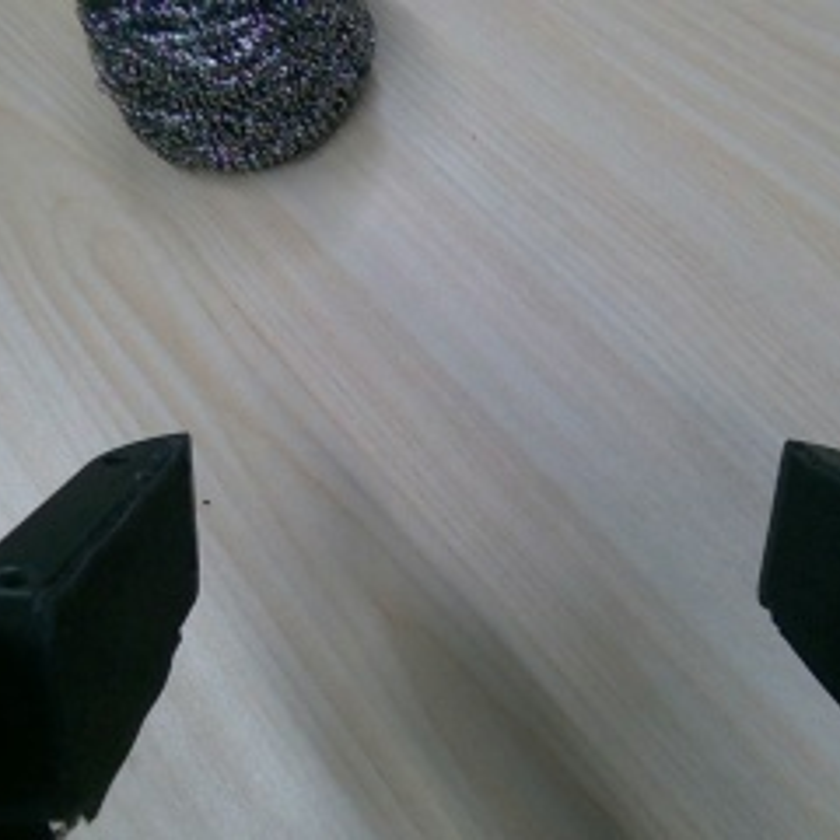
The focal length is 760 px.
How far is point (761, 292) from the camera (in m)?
0.154
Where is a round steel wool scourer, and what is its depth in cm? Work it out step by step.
Location: (229, 75)
Edge pixels: (103, 85), (362, 85)
Size in the image = 362 - 103 = 259 px
Real size: about 5.4 cm
Distance = focal length * real size / size in the image = 760 * 5.4 / 259 = 15.8 cm
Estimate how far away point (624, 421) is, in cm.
14.8
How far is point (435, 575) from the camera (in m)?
0.141
